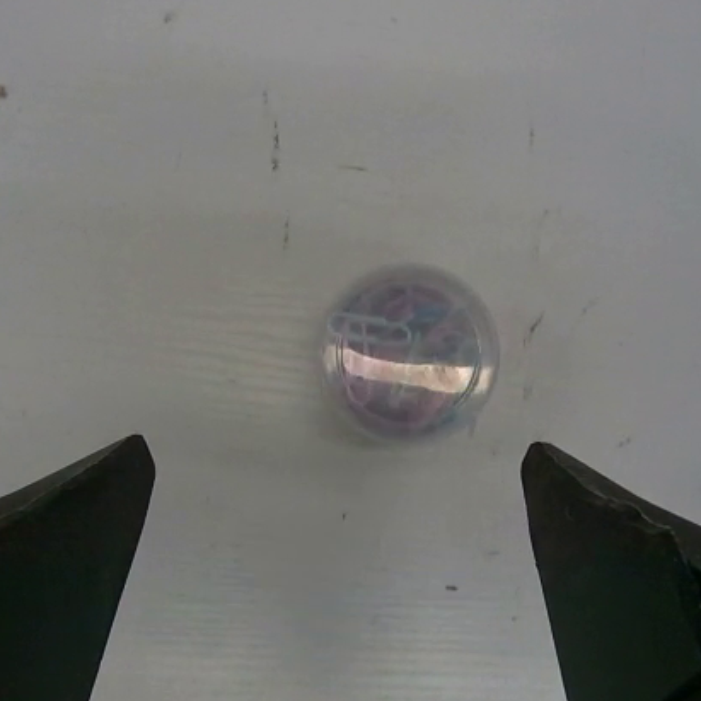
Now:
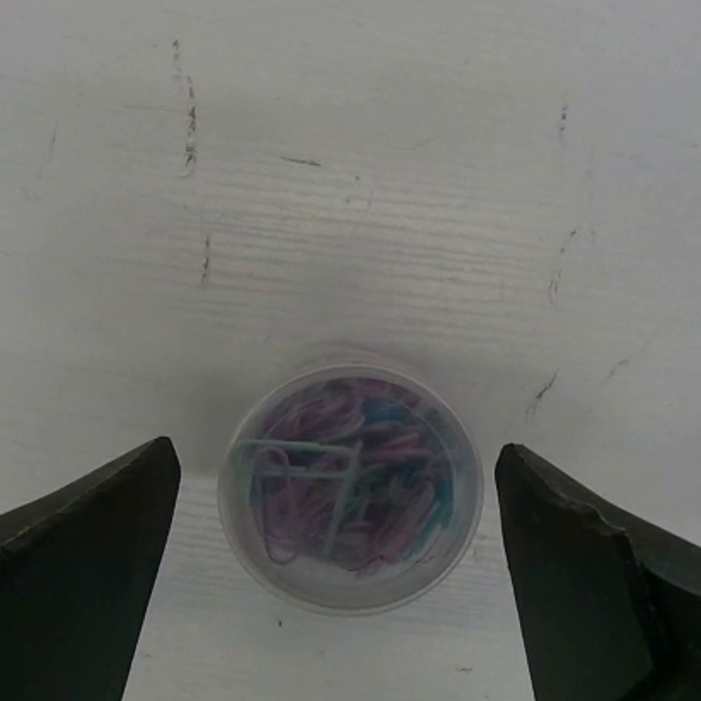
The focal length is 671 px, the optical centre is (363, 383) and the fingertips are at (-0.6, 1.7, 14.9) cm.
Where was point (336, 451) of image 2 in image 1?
[397, 325]
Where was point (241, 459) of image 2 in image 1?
[330, 327]
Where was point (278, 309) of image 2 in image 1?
[339, 270]
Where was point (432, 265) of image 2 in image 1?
[448, 238]
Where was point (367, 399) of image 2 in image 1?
[416, 304]
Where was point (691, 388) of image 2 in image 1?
[643, 322]
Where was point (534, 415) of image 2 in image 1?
[529, 343]
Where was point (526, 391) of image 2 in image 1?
[522, 326]
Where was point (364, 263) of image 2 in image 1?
[400, 238]
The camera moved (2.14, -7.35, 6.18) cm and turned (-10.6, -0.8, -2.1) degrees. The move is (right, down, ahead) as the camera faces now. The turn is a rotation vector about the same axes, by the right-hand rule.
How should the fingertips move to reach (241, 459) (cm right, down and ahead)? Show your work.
Same point in image 1: (330, 327)
Lens distortion: small
Corrected for the turn = (330, 327) rotated by (10.6, 0.8, 2.1) degrees = (343, 198)
Shift in y = 198 - 459 = -261 px
Pixels from centre = 198 - 383 = -185 px
Depth = (focal length × move down - pixels from centre × move ahead) / shift = (671 × (-7.35) - (-185) × 6.18) / (-261) = (-4931.85 - (-1143.3)) / (-261) = -3788.55 / (-261) = 14.5 cm
Right of the camera = (x - centre x) × depth / focal length = (241 - 363) × 14.5 / 671 = -2.6 cm
Down from the camera = (y - centre y) × depth / focal length = (459 - 383) × 14.5 / 671 = 1.6 cm
From the fingertips = (right, down, depth) - fingertips = (-2.6, 1.6, 14.5) - (-0.6, 1.7, 14.9) = (-2.0, -0.1, -0.4) cm
Is that point where the fingertips would close? maybe
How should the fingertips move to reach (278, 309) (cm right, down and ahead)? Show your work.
Same point in image 1: (339, 270)
Lens distortion: small
Corrected for the turn = (339, 270) rotated by (10.6, 0.8, 2.1) degrees = (354, 136)
Shift in y = 136 - 309 = -173 px
Pixels from centre = 136 - 383 = -247 px
Depth = (focal length × move down - pixels from centre × move ahead) / shift = (671 × (-7.35) - (-247) × 6.18) / (-173) = (-4931.85 - (-1526.46)) / (-173) = -3405.39 / (-173) = 19.7 cm
Right of the camera = (x - centre x) × depth / focal length = (278 - 363) × 19.7 / 671 = -2.5 cm
Down from the camera = (y - centre y) × depth / focal length = (309 - 383) × 19.7 / 671 = -2.2 cm
From the fingertips = (right, down, depth) - fingertips = (-2.5, -2.2, 19.7) - (-0.6, 1.7, 14.9) = (-1.9, -3.9, 4.8) cm
Is that point where the fingertips would close? no
